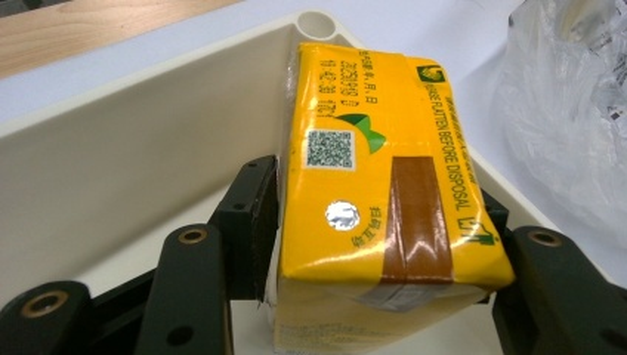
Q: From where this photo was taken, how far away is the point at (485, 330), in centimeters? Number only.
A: 15.5
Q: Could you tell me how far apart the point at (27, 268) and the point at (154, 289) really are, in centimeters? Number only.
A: 10.5
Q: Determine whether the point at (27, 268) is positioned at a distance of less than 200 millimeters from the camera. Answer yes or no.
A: Yes.
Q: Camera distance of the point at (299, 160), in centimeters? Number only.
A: 7.1
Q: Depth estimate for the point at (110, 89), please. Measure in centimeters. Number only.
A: 9.6
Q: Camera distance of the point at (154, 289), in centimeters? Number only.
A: 5.7
